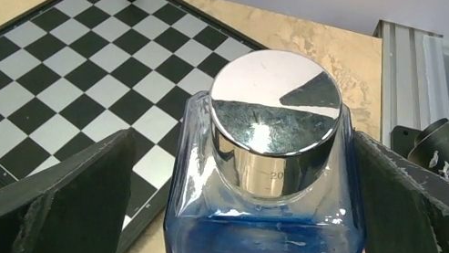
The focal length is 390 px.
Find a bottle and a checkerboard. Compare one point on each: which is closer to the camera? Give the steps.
Bottle: at (264, 224), depth ≈ 10.8 cm
Checkerboard: at (92, 68), depth ≈ 46.0 cm
Compare the depths: 10.8 < 46.0
Answer: bottle
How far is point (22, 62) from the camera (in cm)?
45.0
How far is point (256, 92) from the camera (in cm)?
11.0
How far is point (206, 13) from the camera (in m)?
0.547
